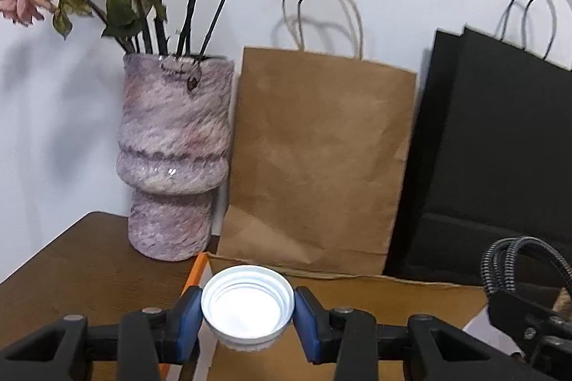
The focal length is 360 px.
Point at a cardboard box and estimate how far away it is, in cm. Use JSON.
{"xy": [370, 293], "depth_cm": 33.7}
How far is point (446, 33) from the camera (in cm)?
33.5
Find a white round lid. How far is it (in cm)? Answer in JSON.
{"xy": [247, 308], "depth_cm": 14.4}
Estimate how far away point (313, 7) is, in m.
0.393
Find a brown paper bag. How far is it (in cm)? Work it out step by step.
Position in the image: (319, 160)
Endpoints: (235, 115), (409, 137)
Size in pixels = √((409 - 235)² + (137 - 115)²) = 175 px
Real size ≈ 20.5 cm
Depth = focal length × real size / size in pixels = 360 × 20.5 / 175 = 42.2 cm
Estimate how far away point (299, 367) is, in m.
0.303
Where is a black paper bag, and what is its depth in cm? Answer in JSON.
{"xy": [507, 174], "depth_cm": 31.6}
